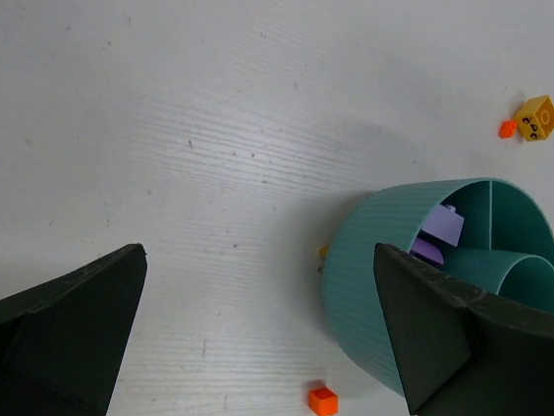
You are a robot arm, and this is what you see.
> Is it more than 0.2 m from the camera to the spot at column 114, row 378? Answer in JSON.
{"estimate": false}
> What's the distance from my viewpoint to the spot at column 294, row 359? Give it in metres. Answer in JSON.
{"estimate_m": 0.279}
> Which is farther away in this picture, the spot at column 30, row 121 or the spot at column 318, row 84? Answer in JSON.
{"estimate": "spot at column 318, row 84"}
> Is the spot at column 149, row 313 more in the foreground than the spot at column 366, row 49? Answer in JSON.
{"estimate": true}
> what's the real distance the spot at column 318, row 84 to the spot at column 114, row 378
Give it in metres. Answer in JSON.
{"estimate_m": 0.237}
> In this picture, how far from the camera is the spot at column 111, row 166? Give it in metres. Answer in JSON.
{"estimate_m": 0.225}
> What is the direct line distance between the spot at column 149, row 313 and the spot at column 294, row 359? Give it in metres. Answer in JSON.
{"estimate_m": 0.111}
